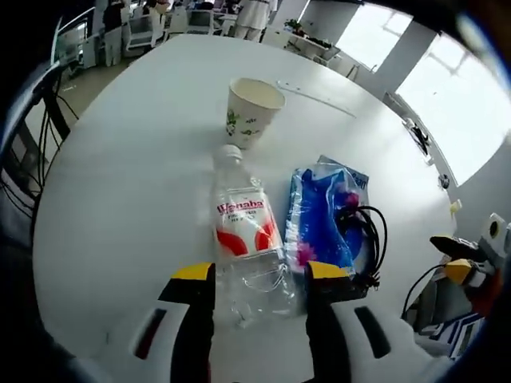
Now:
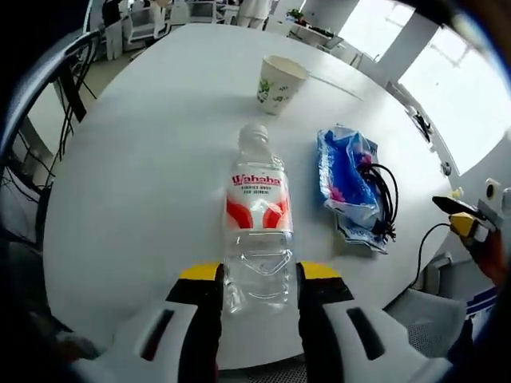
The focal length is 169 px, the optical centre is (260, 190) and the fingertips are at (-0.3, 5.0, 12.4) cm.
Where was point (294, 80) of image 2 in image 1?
[264, 111]
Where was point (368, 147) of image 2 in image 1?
[355, 184]
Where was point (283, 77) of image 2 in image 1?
[250, 108]
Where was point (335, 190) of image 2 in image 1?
[306, 246]
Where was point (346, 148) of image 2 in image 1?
[326, 190]
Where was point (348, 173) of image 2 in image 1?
[325, 225]
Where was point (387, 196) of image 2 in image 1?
[375, 243]
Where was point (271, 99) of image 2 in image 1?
[239, 132]
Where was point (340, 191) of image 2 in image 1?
[312, 247]
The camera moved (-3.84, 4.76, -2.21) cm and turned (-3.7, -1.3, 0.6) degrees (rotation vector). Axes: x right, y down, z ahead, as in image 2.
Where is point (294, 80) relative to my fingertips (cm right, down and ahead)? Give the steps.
Match in image 1: (264, 111)
Lens distortion: too large to triangulate
Depth by eye: about 18.4 cm
Right of the camera: about 4.4 cm
Down from the camera: about -14.3 cm
Offset = (right, down, depth) - fingertips = (4.4, -14.3, 18.4) - (-0.3, 5.0, 12.4) = (4.7, -19.3, 6.0) cm
Between the fingers? no
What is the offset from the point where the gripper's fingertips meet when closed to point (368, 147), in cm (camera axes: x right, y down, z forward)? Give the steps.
Match in image 1: (355, 184)
Lens distortion: too large to triangulate
Depth by eye: about 22.6 cm
Right of the camera: about 17.5 cm
Down from the camera: about -7.0 cm
Offset = (right, down, depth) - fingertips = (17.5, -7.0, 22.6) - (-0.3, 5.0, 12.4) = (17.8, -12.0, 10.2) cm
Between the fingers? no
